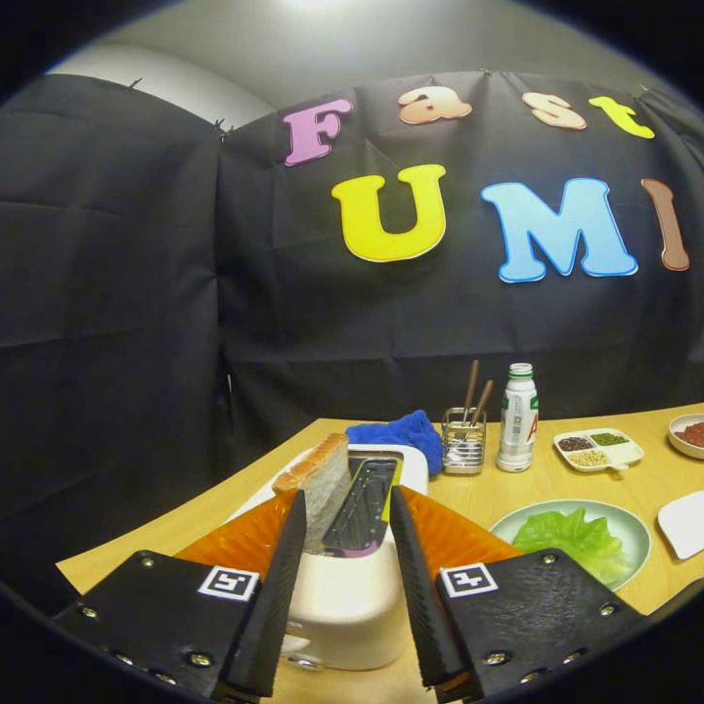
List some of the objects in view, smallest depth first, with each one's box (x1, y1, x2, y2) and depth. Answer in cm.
1. white bottle: [496, 363, 539, 472]; 44.5 cm
2. blue cloth: [345, 410, 443, 476]; 55.8 cm
3. yellow letter U: [331, 164, 446, 262]; 76.5 cm

